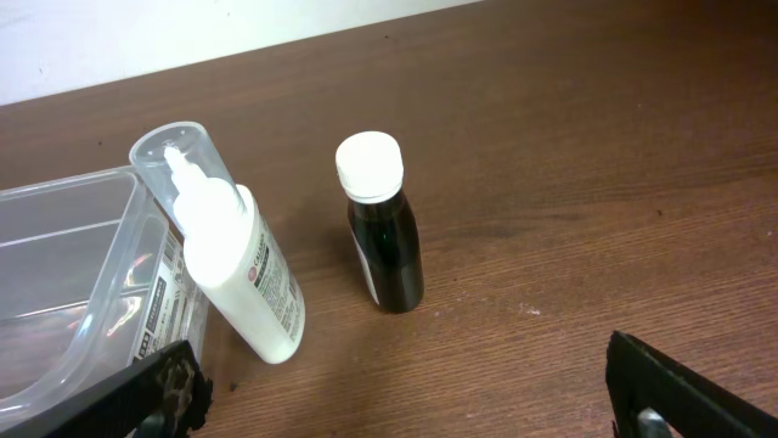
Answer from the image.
Q: To guide a person at the camera from the white bottle at pixel (236, 263) to the white cap at pixel (368, 158), do I say go left or right?
A: right
Q: Reading across the image the way English is read, which one comes later, the white bottle at pixel (236, 263) or the glossy dark bottle at pixel (382, 220)?
A: the glossy dark bottle
Q: For a loop over y counting down from height-1 in top-left-origin pixel coordinates, which is reached first, the white bottle at pixel (236, 263) or the white cap at pixel (368, 158)?
A: the white bottle
